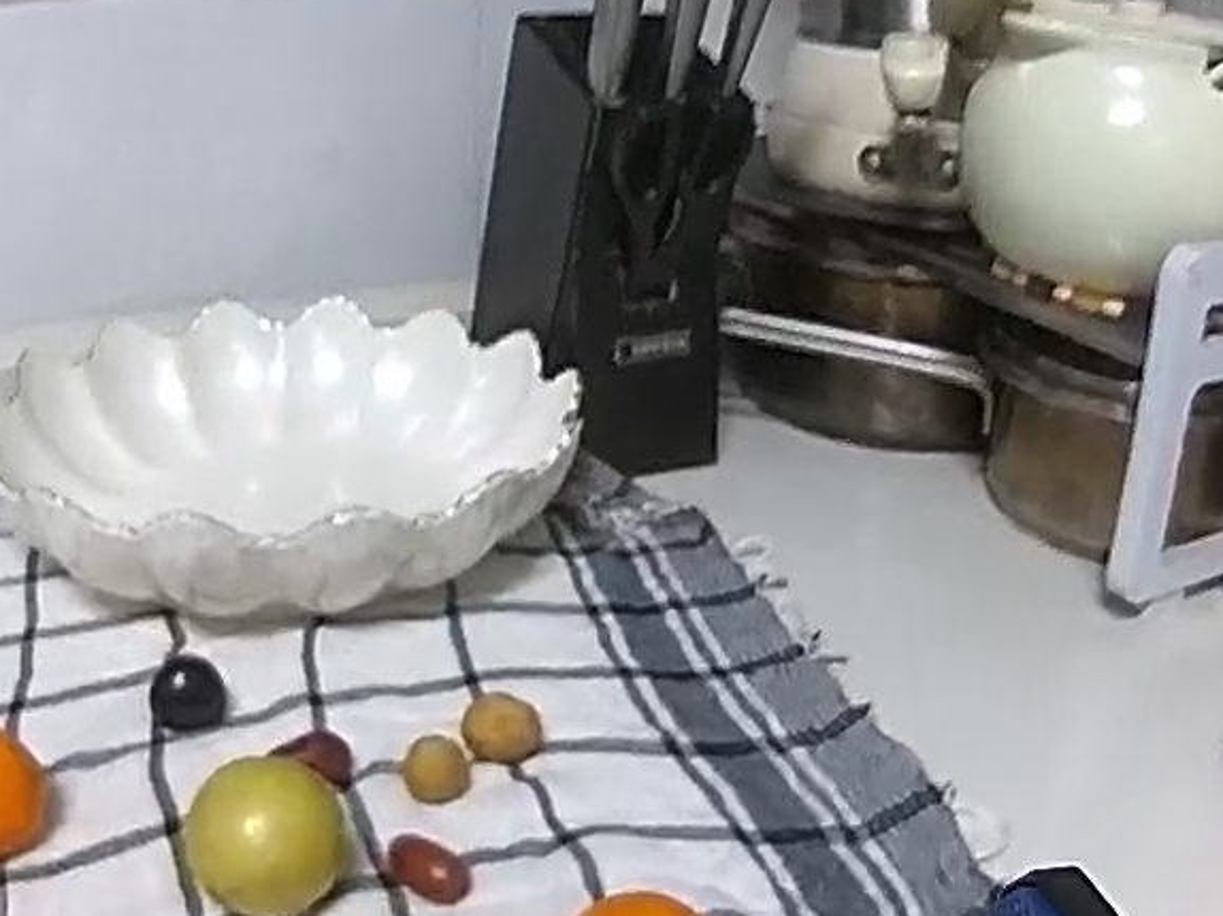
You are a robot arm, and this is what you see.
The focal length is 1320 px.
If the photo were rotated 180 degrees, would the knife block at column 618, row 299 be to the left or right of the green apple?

left

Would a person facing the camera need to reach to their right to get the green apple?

yes

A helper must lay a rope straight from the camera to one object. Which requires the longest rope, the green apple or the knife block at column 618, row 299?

the knife block

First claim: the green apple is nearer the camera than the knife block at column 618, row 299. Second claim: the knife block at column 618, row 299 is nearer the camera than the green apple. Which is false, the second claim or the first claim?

the second claim

